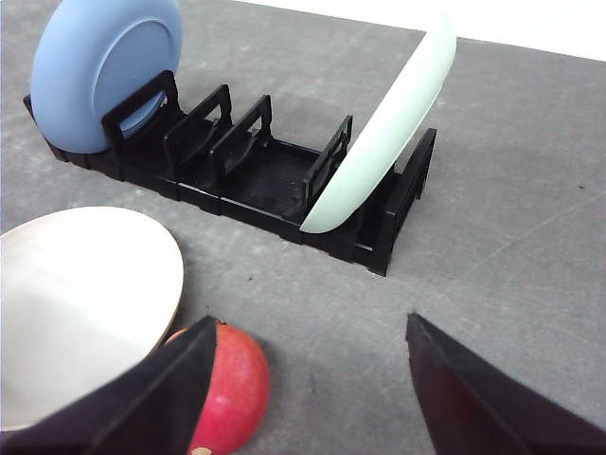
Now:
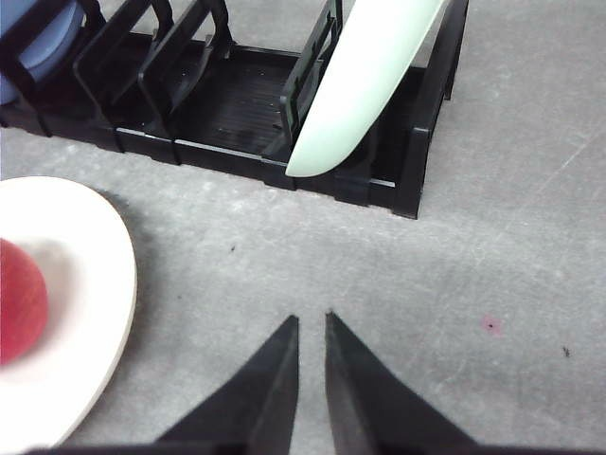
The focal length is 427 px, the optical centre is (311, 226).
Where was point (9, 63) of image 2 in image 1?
[112, 126]
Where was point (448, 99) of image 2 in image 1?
[418, 198]
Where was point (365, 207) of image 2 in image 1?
[350, 263]
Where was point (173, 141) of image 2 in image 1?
[219, 198]
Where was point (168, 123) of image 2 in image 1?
[218, 185]
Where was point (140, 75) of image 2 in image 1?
[211, 151]
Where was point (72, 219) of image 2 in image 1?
[136, 241]
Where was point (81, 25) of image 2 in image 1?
[160, 105]
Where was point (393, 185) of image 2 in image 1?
[371, 249]
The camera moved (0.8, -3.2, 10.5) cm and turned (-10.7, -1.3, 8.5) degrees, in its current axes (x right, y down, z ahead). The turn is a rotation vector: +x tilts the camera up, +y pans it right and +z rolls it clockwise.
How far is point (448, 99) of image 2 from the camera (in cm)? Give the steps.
Same point in image 1: (418, 198)
Lens distortion: small
Corrected for the turn = (418, 198) rotated by (10.7, 1.3, -8.5) degrees = (421, 99)
Parallax in x = 421 - 448 = -27 px
Pixels from centre = 421 - 311 = 110 px
Depth = (focal length * move right - pixels from centre * move ahead) / parallax = (427 * 0.8 - 110 * 10.5) / (-27) = (341.6 - 1155) / (-27) = -813.4 / (-27) = 30.1 cm
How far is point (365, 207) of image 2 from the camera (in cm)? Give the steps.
Same point in image 1: (350, 263)
Lens distortion: small
Corrected for the turn = (350, 263) rotated by (10.7, 1.3, -8.5) degrees = (359, 176)
Parallax in y = 176 - 207 = -31 px
Pixels from centre = 176 - 226 = -50 px
Depth = (focal length * move down - pixels from centre * move ahead) / parallax = (427 * (-3.2) - (-50) * 10.5) / (-31) = (-1366.4 - (-525)) / (-31) = -841.4 / (-31) = 27.1 cm
